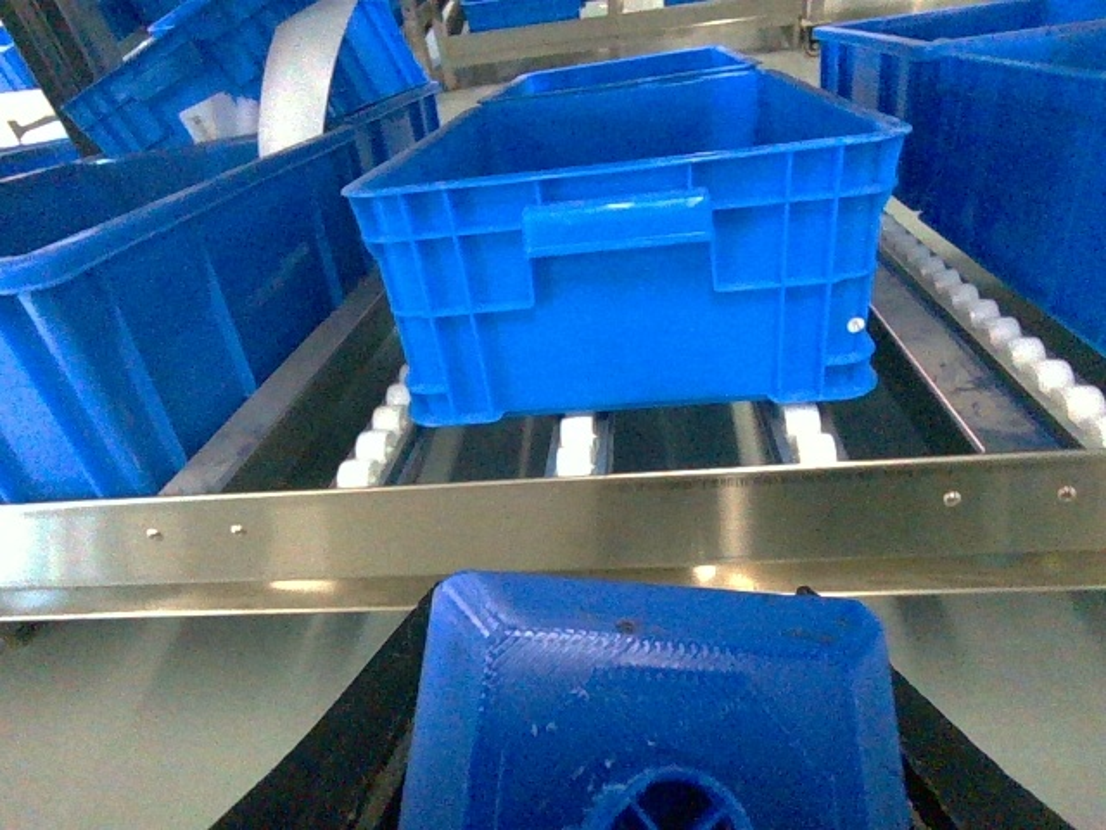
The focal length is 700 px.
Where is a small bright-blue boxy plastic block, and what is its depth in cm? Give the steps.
Location: (648, 709)
Opposite edges: (417, 701), (894, 701)
Apparent size = 894 - 417 = 477 px
Real size ≈ 4.5 cm
Depth = focal length × real size / apparent size = 700 × 4.5 / 477 = 6.6 cm
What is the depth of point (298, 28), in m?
0.723
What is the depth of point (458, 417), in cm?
46.7
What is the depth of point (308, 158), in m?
0.649
